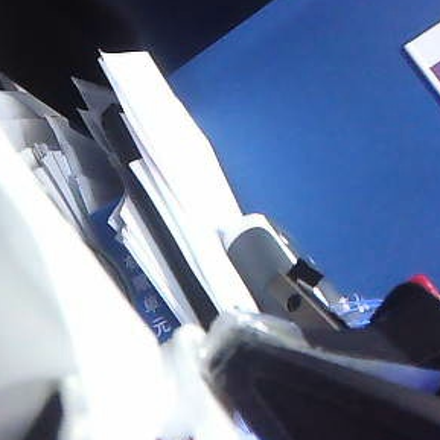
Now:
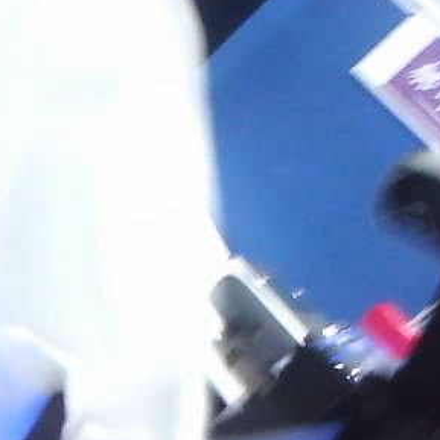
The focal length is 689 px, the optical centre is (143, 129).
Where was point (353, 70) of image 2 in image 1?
[408, 47]
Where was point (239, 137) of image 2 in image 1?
[276, 99]
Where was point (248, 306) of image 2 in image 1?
[276, 263]
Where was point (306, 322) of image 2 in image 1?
[328, 288]
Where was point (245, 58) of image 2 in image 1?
[295, 19]
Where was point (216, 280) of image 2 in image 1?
[239, 232]
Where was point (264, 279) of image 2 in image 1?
[292, 239]
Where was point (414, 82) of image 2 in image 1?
out of view
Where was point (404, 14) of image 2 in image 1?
out of view
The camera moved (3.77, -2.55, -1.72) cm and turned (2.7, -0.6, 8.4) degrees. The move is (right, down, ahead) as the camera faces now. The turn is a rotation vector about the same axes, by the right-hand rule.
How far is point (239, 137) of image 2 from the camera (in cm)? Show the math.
Same point in image 1: (276, 99)
Lens distortion: small
Without the rotation = (276, 99) rotated by (-2.7, 0.6, -8.4) degrees = (280, 112)
Disparity in x = 280 - 239 = 41 px
Pixels from centre = 280 - 143 = 137 px
Depth = (focal length * move right - pixels from centre * move ahead) / disparity = (689 * 3.77 - 137 * (-1.72)) / 41 = (2597.53 - (-235.64)) / 41 = 2833.17 / 41 = 69.1 cm
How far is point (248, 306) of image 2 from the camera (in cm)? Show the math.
Same point in image 1: (276, 263)
Lens distortion: small
Without the rotation = (276, 263) rotated by (-2.7, 0.6, -8.4) degrees = (306, 275)
Disparity in x = 306 - 248 = 58 px
Pixels from centre = 306 - 143 = 163 px
Depth = (focal length * move right - pixels from centre * move ahead) / disparity = (689 * 3.77 - 163 * (-1.72)) / 58 = (2597.53 - (-280.36)) / 58 = 2877.89 / 58 = 49.6 cm
